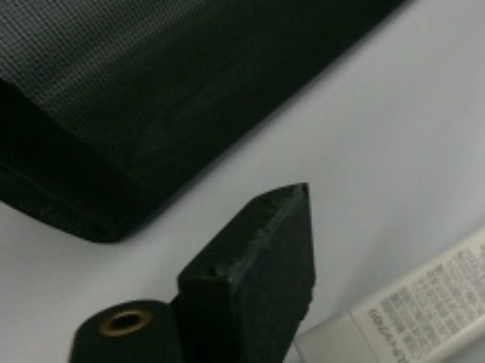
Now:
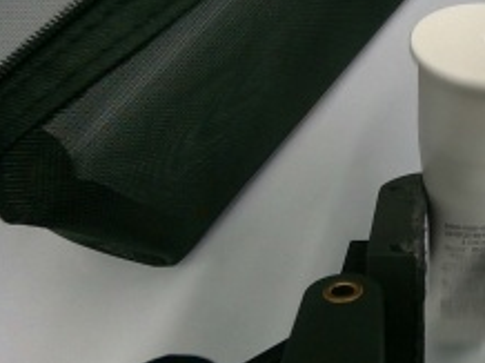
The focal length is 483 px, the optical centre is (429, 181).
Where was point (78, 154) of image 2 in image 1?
out of view
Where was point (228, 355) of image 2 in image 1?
hidden
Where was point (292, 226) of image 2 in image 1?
hidden
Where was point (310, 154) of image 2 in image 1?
[303, 132]
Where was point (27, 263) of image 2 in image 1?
out of view
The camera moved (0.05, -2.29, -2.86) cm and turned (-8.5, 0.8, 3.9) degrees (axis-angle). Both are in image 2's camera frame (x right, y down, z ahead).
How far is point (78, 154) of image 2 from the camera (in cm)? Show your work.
Match in image 1: out of view, so can't triangulate
Estimated depth ≈ 9.8 cm
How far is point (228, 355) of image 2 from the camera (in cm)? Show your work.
Match in image 1: hidden, so can't triangulate
Estimated depth ≈ 13.9 cm
